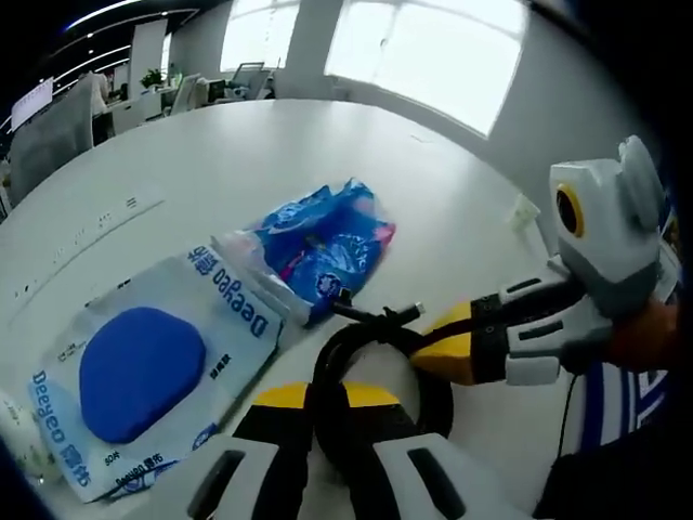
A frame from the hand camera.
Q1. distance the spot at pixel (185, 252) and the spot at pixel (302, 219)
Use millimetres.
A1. ~106 mm

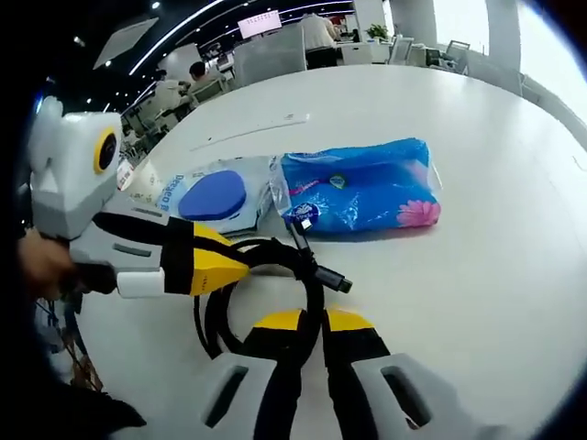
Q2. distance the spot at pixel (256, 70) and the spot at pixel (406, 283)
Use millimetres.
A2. ~1139 mm

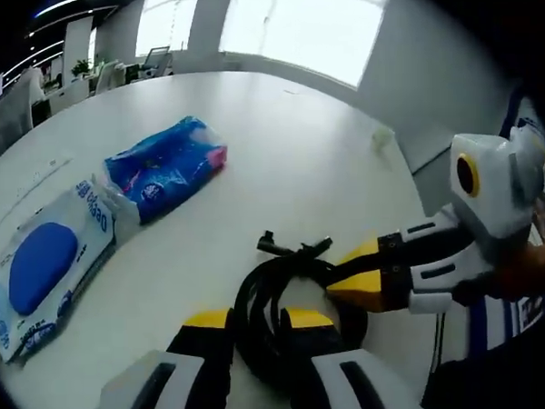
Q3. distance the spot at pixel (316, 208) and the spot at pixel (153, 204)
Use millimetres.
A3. ~158 mm

